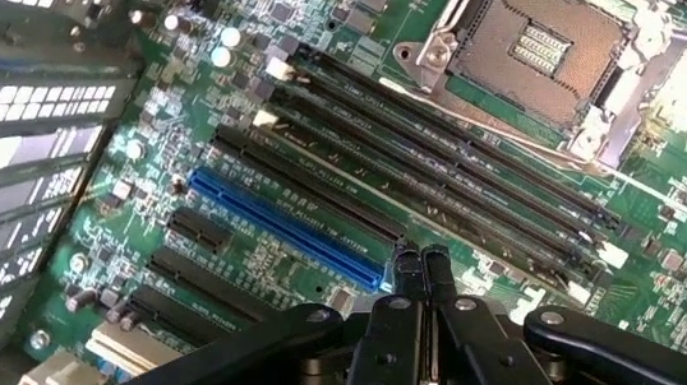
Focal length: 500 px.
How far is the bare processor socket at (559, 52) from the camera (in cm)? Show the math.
Actual size ≈ 8.6 cm
Opposite edges: (447, 2), (651, 93)
Apparent size = √((651 - 447)² + (93 - 2)²) = 223 px
Distance from the camera = focal length · actual size / apparent size = 500 · 8.6 / 223 = 19.3 cm
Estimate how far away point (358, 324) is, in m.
0.109
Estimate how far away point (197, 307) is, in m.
0.222
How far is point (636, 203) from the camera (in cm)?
20.5
